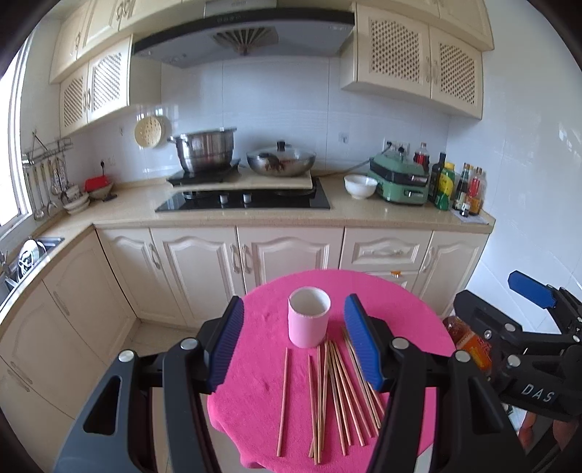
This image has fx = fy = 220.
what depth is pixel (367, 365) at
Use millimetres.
82 millimetres, roughly.
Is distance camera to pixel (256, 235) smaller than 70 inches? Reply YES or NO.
YES
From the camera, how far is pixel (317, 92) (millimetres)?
I'd estimate 1017 millimetres.
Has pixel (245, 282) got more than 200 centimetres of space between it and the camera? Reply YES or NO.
NO
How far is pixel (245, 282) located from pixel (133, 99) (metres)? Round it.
Straight line: 1.12 metres.
